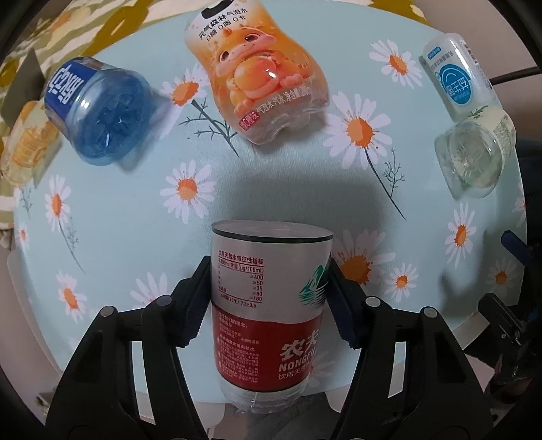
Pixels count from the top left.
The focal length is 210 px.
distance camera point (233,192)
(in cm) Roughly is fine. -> 13
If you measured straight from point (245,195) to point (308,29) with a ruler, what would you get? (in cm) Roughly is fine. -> 16
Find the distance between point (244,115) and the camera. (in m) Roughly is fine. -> 0.09
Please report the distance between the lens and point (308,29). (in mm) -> 130
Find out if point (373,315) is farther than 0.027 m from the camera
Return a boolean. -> True
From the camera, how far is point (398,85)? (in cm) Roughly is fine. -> 14
